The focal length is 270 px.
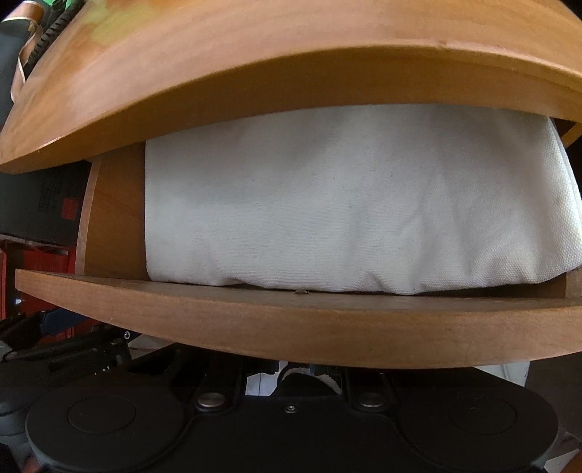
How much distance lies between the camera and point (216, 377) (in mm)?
68

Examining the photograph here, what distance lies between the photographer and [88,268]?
14.6cm

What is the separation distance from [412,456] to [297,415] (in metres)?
0.026

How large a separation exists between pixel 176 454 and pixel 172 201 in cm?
18.2

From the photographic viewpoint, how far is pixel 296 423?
1.96 inches

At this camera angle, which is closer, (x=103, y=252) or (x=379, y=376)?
(x=379, y=376)

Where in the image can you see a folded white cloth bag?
[346,203]

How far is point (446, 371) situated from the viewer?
6.4 cm

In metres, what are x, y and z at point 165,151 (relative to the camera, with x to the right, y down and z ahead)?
(-0.102, -0.081, 0.186)

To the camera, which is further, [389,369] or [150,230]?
[150,230]

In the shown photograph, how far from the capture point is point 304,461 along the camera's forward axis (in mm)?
39

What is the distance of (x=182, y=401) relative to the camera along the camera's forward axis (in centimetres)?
5.4

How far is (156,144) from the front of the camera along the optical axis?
0.614 ft

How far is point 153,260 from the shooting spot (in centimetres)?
19.2

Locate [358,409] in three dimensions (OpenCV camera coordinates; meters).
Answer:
(0.014, 0.035, 0.054)

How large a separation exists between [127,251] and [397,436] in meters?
0.208

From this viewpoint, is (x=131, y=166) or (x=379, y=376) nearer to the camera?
(x=379, y=376)

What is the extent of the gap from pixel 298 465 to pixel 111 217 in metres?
0.197
